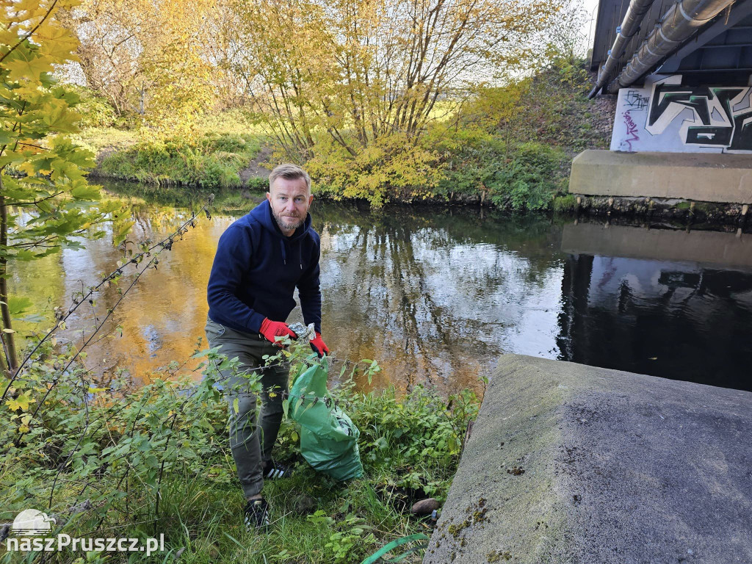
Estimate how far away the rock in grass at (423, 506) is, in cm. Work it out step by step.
Edge pixels: (410, 510), (440, 503)
Actual size ≈ 15.8 cm
Size in the image = √((440 - 410)² + (510 - 503)²) = 31 px
Focal length ≈ 460 px
Distance = focal length × actual size / size in the image = 460 × 15.8 / 31 = 234.5 cm
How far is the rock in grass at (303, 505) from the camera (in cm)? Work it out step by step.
Edge pixels: (293, 504), (317, 504)
Actual size ≈ 12.9 cm
Size in the image = 317 - 293 = 24 px
Distance = focal length × actual size / size in the image = 460 × 12.9 / 24 = 247.2 cm
